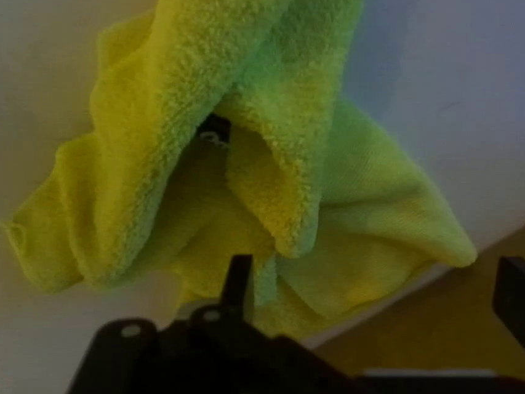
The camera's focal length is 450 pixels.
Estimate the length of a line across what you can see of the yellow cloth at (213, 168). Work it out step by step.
Physical span: about 20.4 cm
Edge pixels: (14, 251), (357, 109)
Apparent span = sqrt((357 - 14)^2 + (251 - 109)^2) = 371 px
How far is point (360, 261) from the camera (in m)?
0.28
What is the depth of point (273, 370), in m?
0.09
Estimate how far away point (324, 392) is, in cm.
8.2
